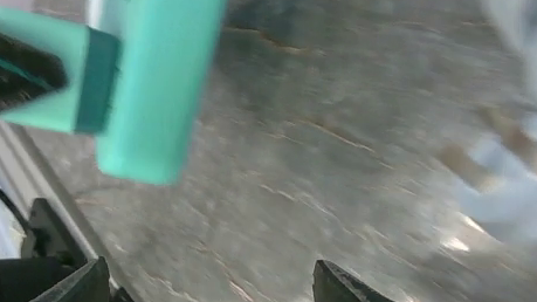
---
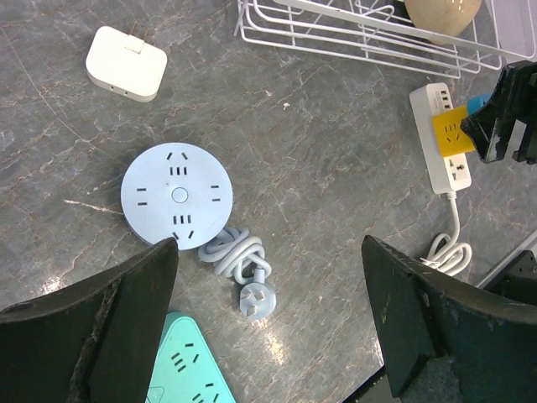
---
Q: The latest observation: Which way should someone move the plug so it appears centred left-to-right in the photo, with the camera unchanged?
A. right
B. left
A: A.
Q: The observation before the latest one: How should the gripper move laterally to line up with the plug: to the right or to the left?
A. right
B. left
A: A.
